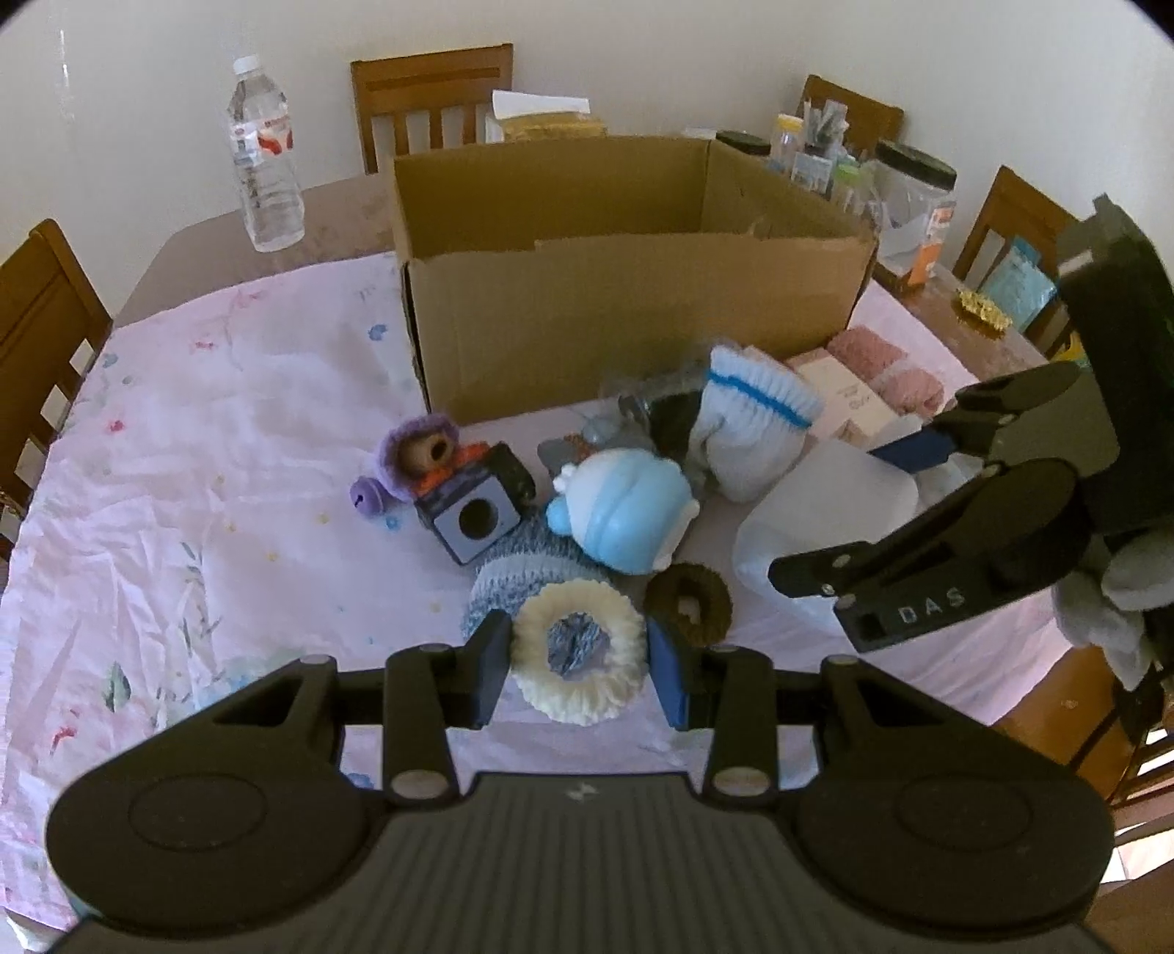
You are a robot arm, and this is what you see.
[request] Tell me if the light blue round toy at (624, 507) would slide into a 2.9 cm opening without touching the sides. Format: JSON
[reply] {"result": false}
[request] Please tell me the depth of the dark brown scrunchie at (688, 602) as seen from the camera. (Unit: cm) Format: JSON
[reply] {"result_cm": 23.8}
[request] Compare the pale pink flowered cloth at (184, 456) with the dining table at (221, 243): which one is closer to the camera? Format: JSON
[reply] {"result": "pale pink flowered cloth"}
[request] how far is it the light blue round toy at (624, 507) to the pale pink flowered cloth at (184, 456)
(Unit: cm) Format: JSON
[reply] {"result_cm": 28.0}
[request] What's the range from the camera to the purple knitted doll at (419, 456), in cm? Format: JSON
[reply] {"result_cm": 24.9}
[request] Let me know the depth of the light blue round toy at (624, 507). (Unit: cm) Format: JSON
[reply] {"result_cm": 18.9}
